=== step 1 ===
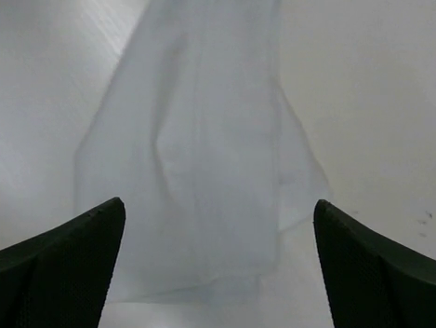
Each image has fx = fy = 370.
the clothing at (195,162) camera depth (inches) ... 13.2
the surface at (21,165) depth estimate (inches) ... 12.4
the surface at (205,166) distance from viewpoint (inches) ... 13.3
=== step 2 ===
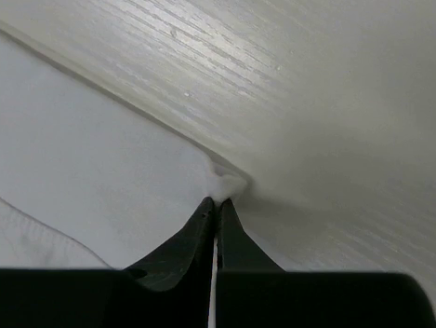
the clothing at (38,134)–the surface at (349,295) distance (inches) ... 6.4
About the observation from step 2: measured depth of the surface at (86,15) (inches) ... 5.7
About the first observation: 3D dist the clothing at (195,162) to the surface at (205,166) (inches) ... 0.4
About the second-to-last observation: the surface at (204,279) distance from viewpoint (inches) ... 13.8
